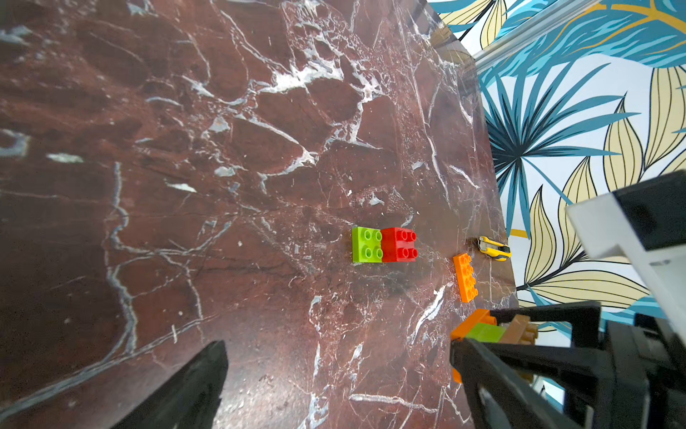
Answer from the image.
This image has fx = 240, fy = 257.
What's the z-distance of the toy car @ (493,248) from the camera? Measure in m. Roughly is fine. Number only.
0.45

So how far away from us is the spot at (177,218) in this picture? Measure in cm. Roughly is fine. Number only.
14

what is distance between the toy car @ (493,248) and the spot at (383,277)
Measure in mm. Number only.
308

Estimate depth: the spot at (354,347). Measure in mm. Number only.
216

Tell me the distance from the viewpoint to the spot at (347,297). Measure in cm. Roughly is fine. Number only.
22

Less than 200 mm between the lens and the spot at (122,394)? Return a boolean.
true

